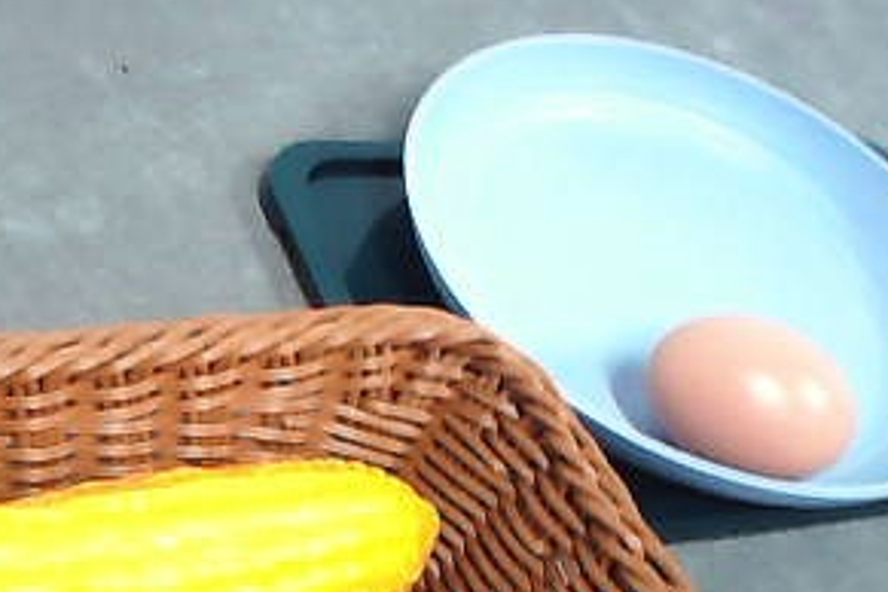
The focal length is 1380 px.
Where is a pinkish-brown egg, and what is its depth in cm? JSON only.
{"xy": [749, 395], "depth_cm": 38.5}
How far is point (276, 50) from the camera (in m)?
0.508
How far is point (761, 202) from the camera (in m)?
0.507
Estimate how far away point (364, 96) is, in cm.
50.6
